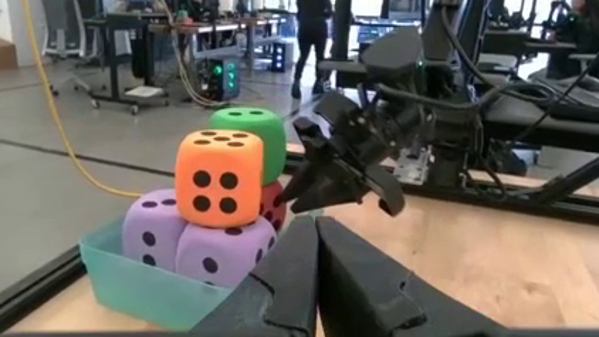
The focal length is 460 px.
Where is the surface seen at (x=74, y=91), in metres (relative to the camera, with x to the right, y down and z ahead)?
(-2.499, -0.850, 4.901)

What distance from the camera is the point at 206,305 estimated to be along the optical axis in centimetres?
40.0

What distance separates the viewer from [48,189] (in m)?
2.613

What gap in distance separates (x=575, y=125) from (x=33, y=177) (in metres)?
2.869

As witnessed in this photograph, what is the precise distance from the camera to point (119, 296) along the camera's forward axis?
440mm

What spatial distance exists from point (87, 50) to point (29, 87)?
0.824 metres

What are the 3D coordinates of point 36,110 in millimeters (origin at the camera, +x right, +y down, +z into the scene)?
(-2509, -554, 4183)

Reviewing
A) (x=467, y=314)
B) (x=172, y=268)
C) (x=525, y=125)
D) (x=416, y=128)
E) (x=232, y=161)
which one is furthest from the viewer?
(x=525, y=125)

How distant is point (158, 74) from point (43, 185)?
8.031 feet

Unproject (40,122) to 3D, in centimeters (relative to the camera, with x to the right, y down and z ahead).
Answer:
(-224.0, -39.2, 380.4)

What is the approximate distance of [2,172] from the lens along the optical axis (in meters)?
2.788

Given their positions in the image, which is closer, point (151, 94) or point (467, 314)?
point (467, 314)

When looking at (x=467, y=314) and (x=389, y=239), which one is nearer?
(x=467, y=314)

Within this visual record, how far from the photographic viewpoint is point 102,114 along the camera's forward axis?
4207mm

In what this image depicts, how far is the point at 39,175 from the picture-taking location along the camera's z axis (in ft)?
9.121

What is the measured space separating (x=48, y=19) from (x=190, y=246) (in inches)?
212.09

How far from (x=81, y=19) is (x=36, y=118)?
1273 mm

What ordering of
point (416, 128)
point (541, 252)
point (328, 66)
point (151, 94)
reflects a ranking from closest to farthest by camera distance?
1. point (416, 128)
2. point (541, 252)
3. point (328, 66)
4. point (151, 94)

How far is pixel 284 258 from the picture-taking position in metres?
0.083

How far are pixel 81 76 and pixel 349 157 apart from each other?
512.8 centimetres

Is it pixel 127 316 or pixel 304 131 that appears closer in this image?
pixel 127 316

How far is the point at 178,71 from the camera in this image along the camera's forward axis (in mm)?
4824

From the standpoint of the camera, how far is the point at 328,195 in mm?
533
